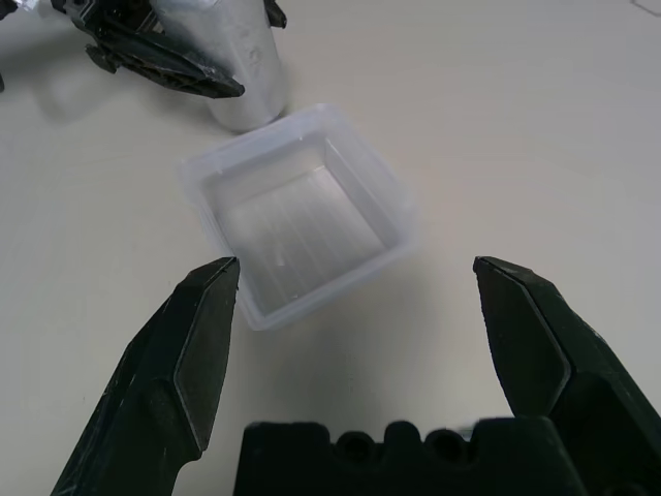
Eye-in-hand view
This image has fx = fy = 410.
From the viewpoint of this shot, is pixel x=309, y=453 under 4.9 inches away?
yep
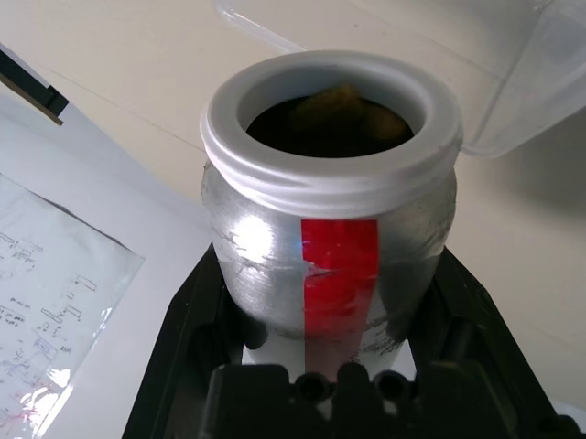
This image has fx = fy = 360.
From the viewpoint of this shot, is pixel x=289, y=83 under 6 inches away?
yep
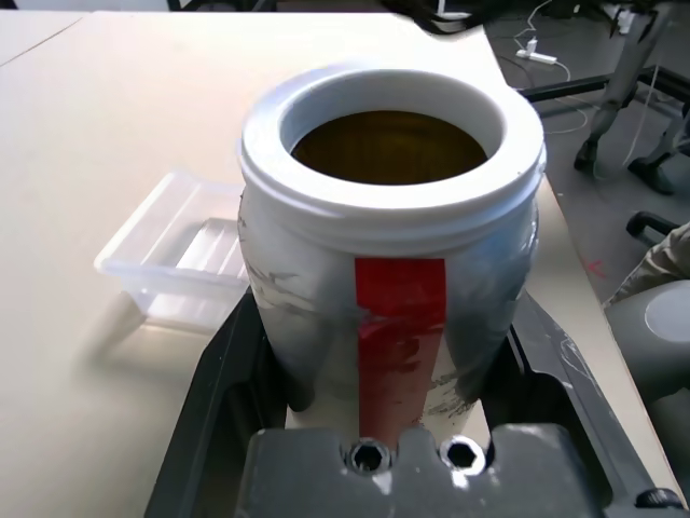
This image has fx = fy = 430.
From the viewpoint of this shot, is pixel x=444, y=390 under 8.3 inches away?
yep
